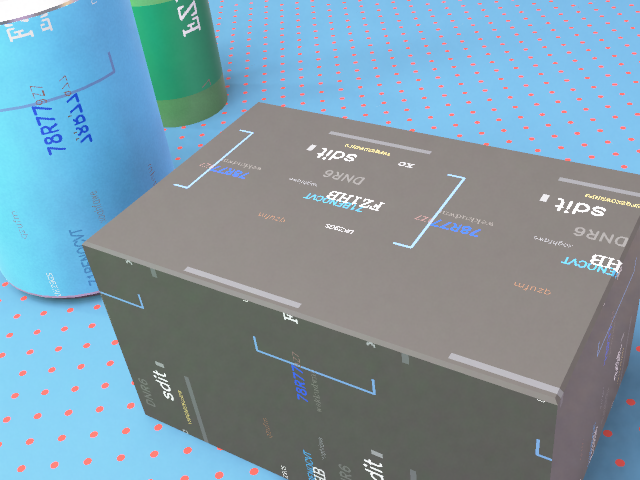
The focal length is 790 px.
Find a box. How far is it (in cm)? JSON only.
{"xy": [377, 301], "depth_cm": 17.0}
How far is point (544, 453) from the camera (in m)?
0.154
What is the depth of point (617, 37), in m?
0.411
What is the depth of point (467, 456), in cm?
16.7
